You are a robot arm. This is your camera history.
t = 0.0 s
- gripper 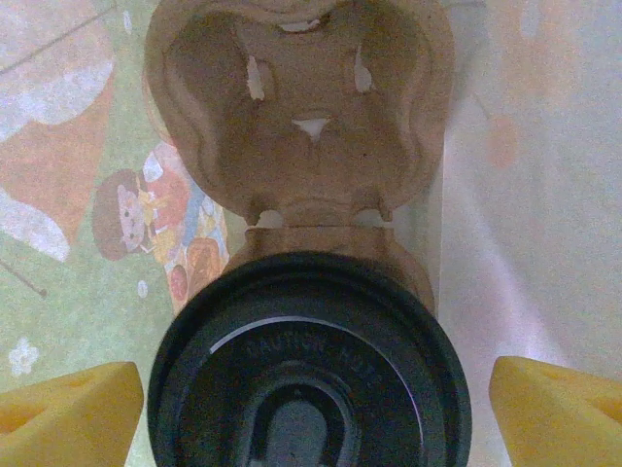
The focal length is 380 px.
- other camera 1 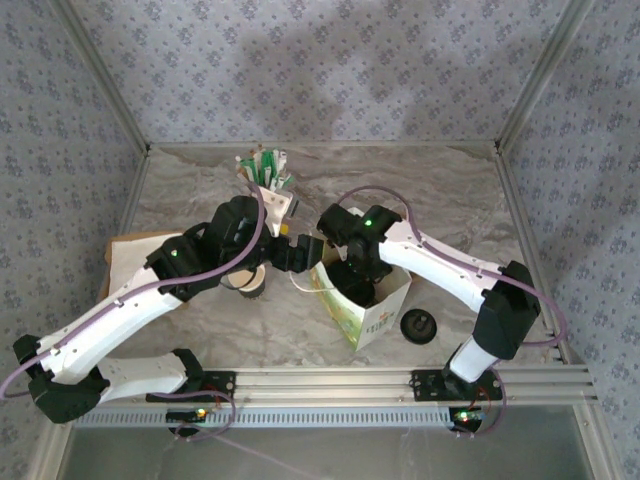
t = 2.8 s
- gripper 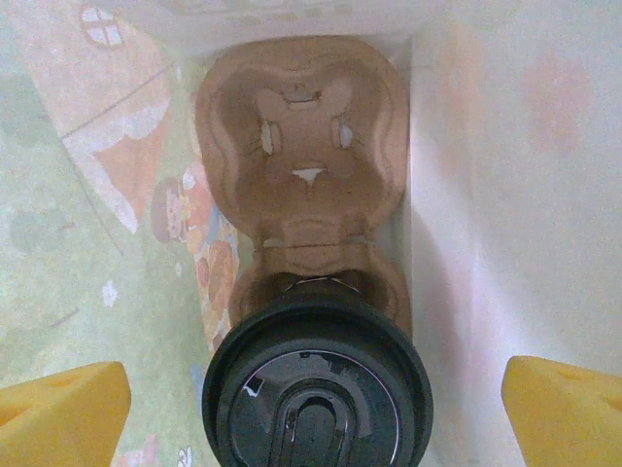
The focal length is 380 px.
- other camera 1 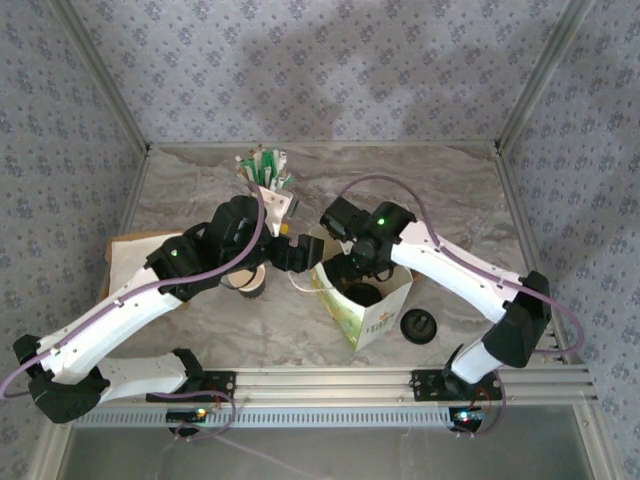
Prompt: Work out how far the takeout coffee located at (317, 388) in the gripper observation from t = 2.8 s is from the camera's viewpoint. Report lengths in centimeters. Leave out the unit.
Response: 13.2

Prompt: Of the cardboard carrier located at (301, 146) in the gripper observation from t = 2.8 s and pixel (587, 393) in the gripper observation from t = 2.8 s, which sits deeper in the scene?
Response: cardboard carrier located at (301, 146) in the gripper observation from t = 2.8 s

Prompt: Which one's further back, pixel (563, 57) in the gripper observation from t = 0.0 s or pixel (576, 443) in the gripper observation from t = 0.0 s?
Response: pixel (563, 57) in the gripper observation from t = 0.0 s

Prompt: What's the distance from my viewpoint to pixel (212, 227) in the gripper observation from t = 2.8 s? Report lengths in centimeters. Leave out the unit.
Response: 20.9

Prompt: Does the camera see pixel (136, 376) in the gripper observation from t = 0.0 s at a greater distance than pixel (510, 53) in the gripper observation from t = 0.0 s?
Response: No

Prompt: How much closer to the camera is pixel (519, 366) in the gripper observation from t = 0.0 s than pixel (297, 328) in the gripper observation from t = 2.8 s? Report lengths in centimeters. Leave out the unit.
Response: 5.3

